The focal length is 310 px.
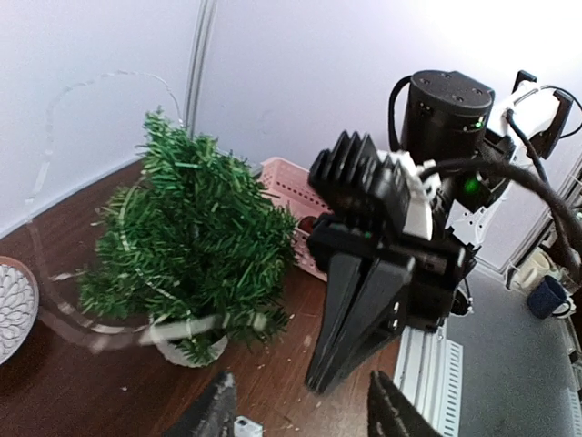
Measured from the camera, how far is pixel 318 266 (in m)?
0.201

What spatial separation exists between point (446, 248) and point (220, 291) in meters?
0.160

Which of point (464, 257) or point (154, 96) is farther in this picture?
point (154, 96)

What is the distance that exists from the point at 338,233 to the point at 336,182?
0.077m

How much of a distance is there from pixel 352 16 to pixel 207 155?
1.948 ft

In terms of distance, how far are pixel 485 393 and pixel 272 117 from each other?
787 millimetres

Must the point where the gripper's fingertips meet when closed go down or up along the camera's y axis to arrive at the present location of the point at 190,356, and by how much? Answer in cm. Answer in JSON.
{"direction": "down", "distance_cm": 4.5}

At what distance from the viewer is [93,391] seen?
0.278m

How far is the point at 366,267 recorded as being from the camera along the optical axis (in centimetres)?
17.3

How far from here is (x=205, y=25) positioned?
0.676 metres

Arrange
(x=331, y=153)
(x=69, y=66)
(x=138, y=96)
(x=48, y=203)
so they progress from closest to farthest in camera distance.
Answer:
1. (x=331, y=153)
2. (x=69, y=66)
3. (x=48, y=203)
4. (x=138, y=96)

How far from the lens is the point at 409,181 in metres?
0.135

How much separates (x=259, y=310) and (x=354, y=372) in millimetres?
253

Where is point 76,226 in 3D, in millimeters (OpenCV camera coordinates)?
(-414, -3, 468)

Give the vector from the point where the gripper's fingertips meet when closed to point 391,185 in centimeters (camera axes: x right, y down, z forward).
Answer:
(3.4, -6.9, 2.0)

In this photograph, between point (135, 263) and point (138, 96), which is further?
point (138, 96)

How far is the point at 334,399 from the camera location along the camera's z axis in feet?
1.204

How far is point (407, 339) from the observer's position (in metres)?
0.482

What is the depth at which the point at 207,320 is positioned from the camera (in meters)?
0.227

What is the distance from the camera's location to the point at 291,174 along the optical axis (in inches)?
27.21

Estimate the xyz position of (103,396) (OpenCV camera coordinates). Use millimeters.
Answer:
(-236, 203, 279)

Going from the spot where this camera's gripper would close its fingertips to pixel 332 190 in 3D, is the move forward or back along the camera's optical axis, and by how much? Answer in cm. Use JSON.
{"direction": "forward", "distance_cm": 3.0}

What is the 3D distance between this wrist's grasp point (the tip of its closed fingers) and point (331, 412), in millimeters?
321

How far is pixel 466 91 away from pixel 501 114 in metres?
0.157

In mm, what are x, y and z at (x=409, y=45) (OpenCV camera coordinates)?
(244, -403, 565)

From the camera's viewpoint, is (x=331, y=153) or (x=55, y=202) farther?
(x=55, y=202)

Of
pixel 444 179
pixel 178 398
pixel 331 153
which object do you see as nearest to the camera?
pixel 331 153
